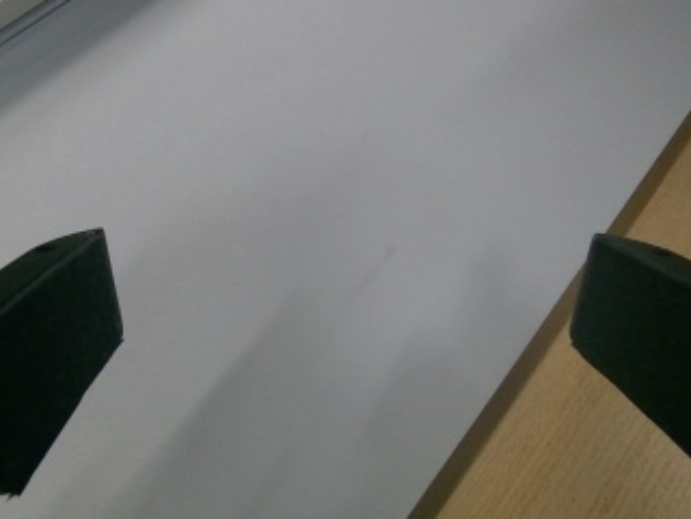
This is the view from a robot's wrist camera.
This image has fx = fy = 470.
**I want to know how far the surface at (87, 96) is from the surface at (160, 308). Give it in metres. A rough figure will do.**
0.11

**Of the surface at (324, 301) and the surface at (255, 50), which lies nearer to the camera?**
surface at (324, 301)

**Between the surface at (160, 308) and the surface at (622, 50), which is nearer the lens?**
surface at (160, 308)

**How far does the camera sit from the surface at (87, 96) in metres? A rough figure will do.**
0.18

